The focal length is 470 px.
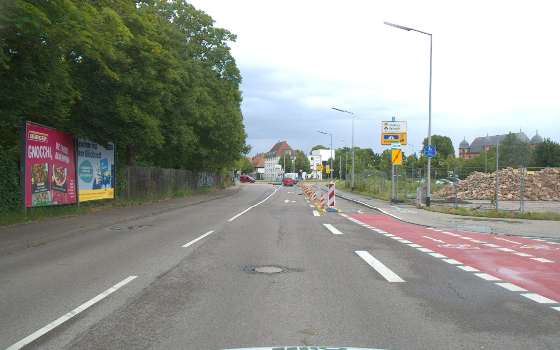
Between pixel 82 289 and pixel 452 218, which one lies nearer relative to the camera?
pixel 82 289

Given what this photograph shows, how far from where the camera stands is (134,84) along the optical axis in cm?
1829

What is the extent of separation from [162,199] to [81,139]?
9.15 metres

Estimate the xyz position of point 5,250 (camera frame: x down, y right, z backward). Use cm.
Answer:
(151, -564, -951)

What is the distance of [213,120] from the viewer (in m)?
32.5

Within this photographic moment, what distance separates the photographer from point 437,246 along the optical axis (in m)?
10.5

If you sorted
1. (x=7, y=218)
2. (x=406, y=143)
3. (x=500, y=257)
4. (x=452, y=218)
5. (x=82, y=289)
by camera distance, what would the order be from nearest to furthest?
(x=82, y=289)
(x=500, y=257)
(x=7, y=218)
(x=452, y=218)
(x=406, y=143)

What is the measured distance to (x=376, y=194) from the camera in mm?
36952

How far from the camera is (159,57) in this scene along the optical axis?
19418mm

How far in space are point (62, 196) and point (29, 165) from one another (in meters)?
2.45

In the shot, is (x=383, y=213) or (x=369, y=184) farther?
(x=369, y=184)

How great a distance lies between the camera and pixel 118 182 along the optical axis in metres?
23.1

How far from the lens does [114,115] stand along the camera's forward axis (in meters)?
19.9

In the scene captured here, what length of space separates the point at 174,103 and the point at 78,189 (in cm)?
843

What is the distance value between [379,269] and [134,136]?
1345 centimetres

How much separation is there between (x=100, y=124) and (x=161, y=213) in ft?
13.8

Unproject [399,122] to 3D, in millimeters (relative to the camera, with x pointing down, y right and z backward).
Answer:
(-3035, 7328, -30016)

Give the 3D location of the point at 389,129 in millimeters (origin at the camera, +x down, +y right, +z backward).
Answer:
(-2624, 6687, -29999)

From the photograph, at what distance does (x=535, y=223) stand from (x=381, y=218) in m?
5.22

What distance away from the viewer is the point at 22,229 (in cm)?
1252

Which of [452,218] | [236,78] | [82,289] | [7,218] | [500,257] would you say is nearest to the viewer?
[82,289]

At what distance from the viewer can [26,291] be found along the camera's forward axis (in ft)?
20.1

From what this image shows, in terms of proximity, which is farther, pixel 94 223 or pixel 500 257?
pixel 94 223
